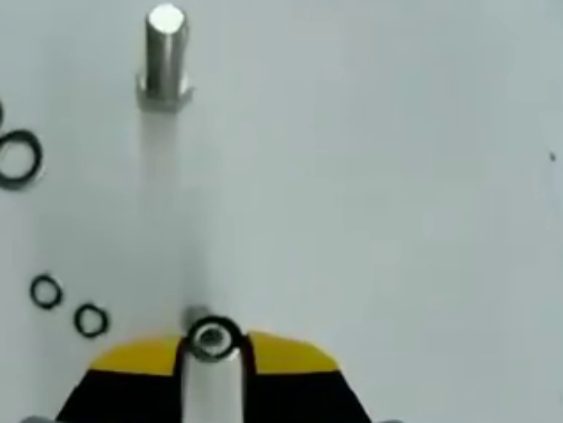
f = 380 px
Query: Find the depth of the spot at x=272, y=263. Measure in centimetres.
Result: 20
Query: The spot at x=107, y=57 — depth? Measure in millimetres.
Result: 190
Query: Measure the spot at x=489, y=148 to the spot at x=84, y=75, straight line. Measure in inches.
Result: 12
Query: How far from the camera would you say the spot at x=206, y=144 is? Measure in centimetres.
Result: 20
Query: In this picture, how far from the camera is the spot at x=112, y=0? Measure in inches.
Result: 8
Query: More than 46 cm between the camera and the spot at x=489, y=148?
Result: No.
